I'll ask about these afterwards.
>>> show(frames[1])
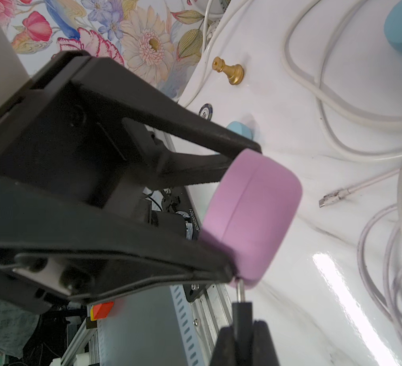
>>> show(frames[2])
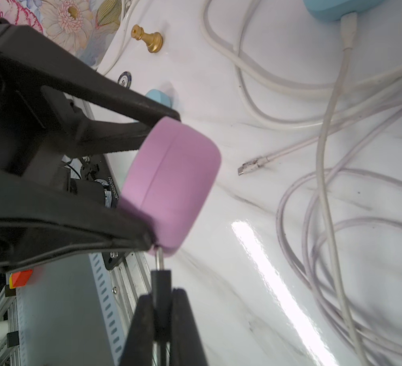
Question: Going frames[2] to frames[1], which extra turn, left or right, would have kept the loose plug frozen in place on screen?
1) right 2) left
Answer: 1

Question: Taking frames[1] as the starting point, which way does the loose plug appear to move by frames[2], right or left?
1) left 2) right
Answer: 1

